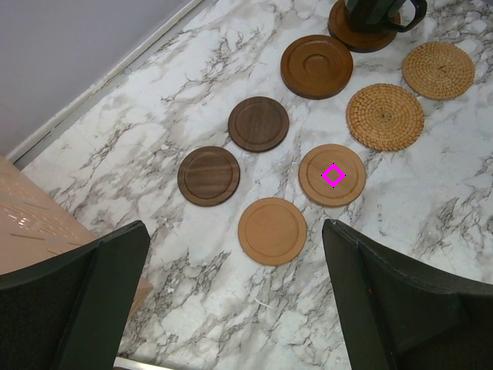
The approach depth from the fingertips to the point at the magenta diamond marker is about 195 mm.
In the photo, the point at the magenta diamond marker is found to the right of the gripper.
